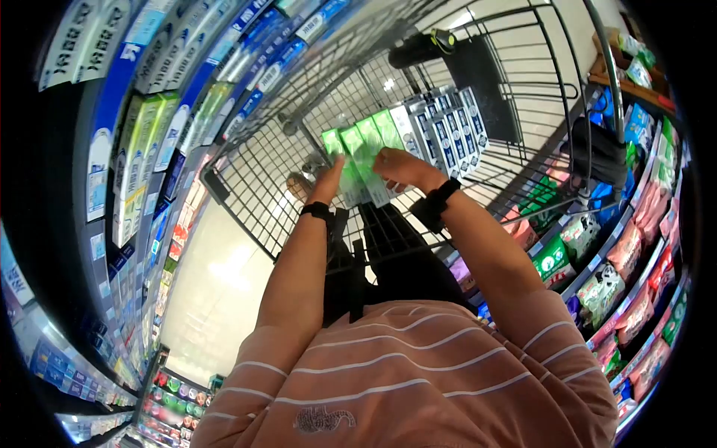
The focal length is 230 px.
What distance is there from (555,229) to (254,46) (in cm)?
141.7

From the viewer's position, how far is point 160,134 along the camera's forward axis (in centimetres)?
32.9

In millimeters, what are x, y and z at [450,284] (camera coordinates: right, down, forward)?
(267, 159, 524)

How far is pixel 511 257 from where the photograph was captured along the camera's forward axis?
24.3 cm

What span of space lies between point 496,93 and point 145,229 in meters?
0.978

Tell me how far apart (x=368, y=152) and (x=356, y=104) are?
163mm

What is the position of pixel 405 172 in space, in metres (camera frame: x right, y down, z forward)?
(0.098, -0.081, 0.362)

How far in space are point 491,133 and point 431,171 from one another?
0.300 metres

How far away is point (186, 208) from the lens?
2.833 feet

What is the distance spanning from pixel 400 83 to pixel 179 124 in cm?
58.8

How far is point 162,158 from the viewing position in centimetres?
39.2

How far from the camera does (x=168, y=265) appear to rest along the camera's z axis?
3.675 ft

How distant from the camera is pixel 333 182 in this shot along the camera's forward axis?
19.40 inches

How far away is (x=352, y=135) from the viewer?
0.529 metres

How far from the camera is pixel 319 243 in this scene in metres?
0.409

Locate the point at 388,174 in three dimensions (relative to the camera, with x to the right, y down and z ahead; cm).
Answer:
(7.8, -8.4, 39.9)

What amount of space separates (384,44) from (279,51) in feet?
1.149

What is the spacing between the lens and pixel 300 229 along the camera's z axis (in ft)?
1.327
